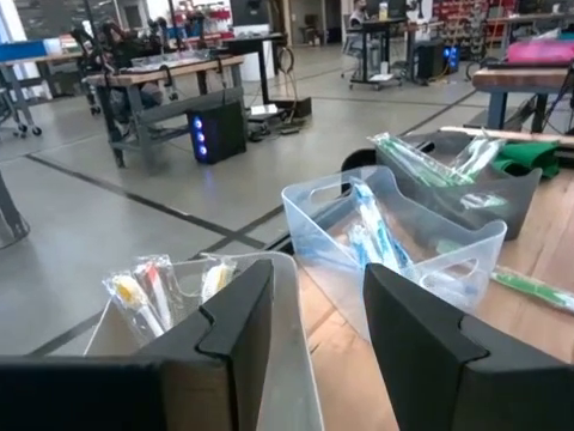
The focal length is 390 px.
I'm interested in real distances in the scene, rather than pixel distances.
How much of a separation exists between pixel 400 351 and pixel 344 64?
760.8 cm

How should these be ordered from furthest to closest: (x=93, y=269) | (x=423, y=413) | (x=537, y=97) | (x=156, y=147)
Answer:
(x=156, y=147) > (x=537, y=97) > (x=93, y=269) > (x=423, y=413)

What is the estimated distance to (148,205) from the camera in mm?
2875

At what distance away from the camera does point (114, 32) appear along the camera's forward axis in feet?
11.71

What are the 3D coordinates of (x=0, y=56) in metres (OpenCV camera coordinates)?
(-3.491, -1.931, 4.674)

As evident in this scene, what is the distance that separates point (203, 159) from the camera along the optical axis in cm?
360.6

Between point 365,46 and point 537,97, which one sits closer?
point 537,97

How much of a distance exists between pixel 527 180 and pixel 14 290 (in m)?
2.36

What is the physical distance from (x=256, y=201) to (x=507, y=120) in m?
1.61

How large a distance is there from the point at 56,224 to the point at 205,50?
83.02 inches

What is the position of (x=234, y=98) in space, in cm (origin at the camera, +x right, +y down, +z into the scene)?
(-49.3, -110.4, 367.7)

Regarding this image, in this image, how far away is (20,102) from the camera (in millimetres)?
5245

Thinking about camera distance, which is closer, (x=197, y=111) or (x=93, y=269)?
(x=93, y=269)

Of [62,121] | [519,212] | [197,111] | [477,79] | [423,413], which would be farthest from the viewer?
[62,121]

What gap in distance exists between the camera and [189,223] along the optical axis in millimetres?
2540

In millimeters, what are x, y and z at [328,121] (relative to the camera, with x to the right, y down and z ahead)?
(485, -1105, 4578)

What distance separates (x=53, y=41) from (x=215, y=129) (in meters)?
3.15

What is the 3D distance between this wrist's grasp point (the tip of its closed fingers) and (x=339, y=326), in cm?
25.4

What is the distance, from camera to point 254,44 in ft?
12.74

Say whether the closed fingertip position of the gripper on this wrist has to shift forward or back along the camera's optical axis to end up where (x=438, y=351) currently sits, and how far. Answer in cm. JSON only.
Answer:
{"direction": "back", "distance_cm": 4.4}

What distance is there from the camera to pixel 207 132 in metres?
3.48

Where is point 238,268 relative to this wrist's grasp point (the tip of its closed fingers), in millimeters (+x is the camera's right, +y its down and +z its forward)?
(-48, 22, 195)

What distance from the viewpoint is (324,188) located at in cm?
45.9

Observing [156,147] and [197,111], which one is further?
[156,147]

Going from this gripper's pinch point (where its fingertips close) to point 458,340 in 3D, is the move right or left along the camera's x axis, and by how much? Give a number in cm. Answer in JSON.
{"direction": "right", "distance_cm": 1.9}

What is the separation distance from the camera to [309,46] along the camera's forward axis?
695.2 cm

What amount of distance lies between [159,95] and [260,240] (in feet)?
7.78
